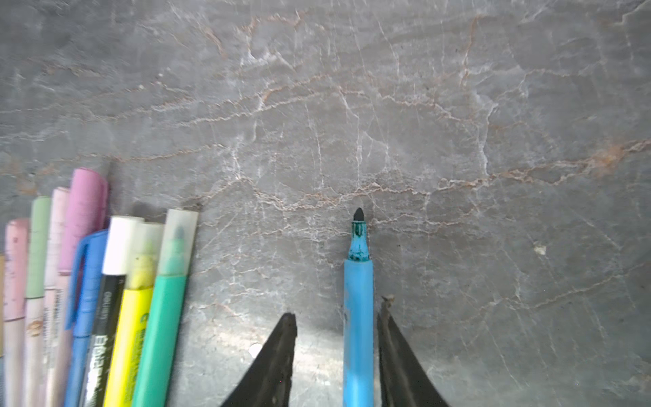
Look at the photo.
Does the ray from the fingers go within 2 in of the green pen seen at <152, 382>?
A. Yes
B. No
B

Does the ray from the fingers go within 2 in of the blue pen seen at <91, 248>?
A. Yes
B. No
B

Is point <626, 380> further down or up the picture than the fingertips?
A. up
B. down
B

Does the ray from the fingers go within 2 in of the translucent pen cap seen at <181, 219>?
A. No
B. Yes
A

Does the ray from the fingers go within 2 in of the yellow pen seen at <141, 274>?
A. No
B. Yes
A

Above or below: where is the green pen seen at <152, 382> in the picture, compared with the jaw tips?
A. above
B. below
B

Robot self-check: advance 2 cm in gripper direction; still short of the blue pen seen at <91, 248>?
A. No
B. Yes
B

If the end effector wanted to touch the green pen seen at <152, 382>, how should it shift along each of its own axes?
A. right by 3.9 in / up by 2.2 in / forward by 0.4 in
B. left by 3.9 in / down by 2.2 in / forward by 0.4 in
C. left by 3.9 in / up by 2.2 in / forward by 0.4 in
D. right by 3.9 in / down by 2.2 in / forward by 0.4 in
B

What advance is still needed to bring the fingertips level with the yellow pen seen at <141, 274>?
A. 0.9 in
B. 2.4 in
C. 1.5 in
C

